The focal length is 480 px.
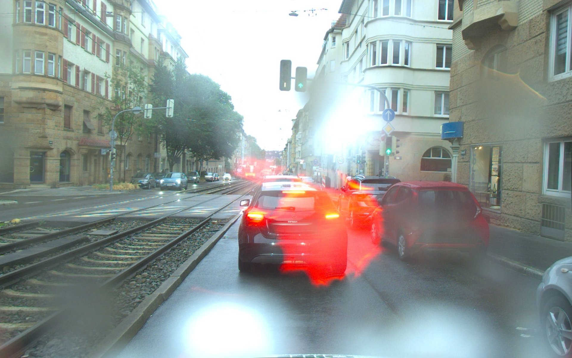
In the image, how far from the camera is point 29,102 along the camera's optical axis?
108ft

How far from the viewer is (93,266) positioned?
8.65 m

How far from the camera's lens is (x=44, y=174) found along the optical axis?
115ft

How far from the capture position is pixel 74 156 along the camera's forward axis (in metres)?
38.8

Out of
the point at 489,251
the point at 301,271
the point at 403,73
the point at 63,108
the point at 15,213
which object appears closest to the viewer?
the point at 301,271

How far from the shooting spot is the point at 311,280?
7.30 meters

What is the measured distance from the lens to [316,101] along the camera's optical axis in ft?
239

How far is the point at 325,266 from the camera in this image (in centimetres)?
746

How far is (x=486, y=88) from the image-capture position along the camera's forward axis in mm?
16509

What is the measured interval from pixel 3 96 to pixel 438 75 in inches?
1204

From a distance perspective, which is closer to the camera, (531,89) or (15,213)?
(531,89)

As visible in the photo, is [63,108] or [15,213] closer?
[15,213]

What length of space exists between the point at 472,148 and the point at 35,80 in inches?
1153

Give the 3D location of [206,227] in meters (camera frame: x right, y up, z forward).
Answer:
(-2.61, -1.53, 14.98)

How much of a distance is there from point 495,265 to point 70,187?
35.7 metres

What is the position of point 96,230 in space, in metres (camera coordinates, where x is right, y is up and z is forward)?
(-5.46, -1.45, 13.55)

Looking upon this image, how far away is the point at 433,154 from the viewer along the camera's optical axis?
3923cm

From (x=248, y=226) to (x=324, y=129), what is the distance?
172 ft

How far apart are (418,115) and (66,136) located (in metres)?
26.4

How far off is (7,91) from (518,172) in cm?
3320

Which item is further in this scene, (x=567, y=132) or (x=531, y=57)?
(x=531, y=57)

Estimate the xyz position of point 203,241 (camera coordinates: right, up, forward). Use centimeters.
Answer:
(-200, -143, 1105)

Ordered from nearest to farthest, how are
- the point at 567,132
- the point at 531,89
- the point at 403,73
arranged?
the point at 567,132
the point at 531,89
the point at 403,73
